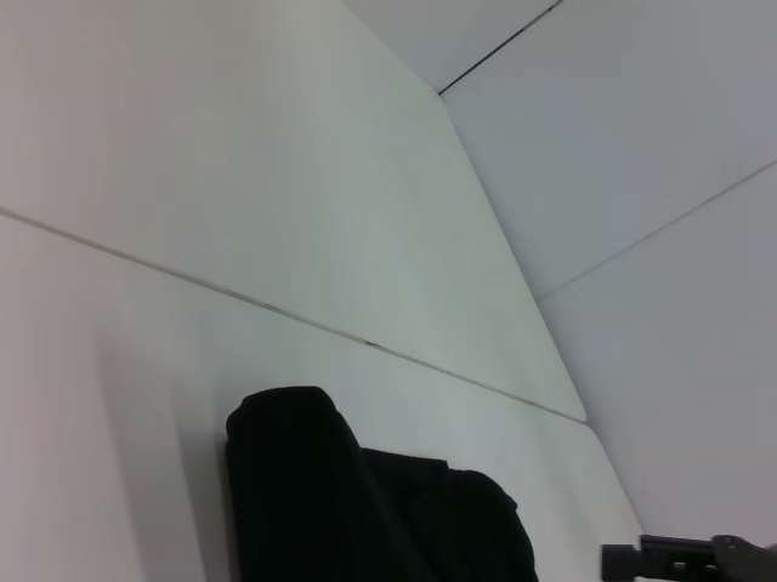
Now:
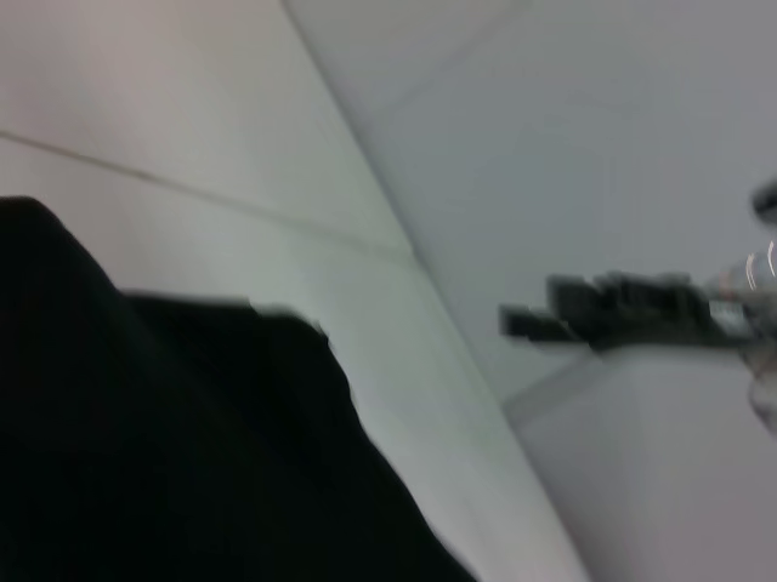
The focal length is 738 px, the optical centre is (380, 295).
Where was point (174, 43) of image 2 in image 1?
[386, 215]
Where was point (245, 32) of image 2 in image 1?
[440, 198]
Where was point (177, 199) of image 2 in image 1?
[385, 358]
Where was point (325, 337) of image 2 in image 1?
[501, 494]
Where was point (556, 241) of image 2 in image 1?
[732, 412]
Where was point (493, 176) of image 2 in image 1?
[667, 339]
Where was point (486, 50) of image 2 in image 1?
[664, 220]
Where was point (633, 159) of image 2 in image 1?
out of view
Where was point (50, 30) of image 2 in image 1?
[301, 216]
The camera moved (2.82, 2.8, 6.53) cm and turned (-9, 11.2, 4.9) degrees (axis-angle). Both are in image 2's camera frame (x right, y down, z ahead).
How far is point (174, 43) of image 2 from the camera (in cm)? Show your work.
Match in image 1: (386, 215)
Lens distortion: small
With the camera's turn undone = (386, 215) rotated by (9, -11.2, -4.9) degrees = (225, 98)
Parallax in y = 98 - 43 = 55 px
Pixels from centre = 98 - 295 = -197 px
Depth = (focal length * move down - pixels from centre * move ahead) / parallax = (738 * 2.8 - (-197) * 6.53) / 55 = (2066.4 - (-1286.41)) / 55 = 3352.81 / 55 = 61.0 cm
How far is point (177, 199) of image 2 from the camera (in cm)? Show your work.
Match in image 1: (385, 358)
Lens distortion: small
With the camera's turn undone = (385, 358) rotated by (9, -11.2, -4.9) degrees = (239, 247)
Parallax in x = 239 - 177 = 62 px
Pixels from centre = 239 - 380 = -141 px
Depth = (focal length * move right - pixels from centre * move ahead) / parallax = (738 * 2.82 - (-141) * 6.53) / 62 = (2081.16 - (-920.73)) / 62 = 3001.89 / 62 = 48.4 cm
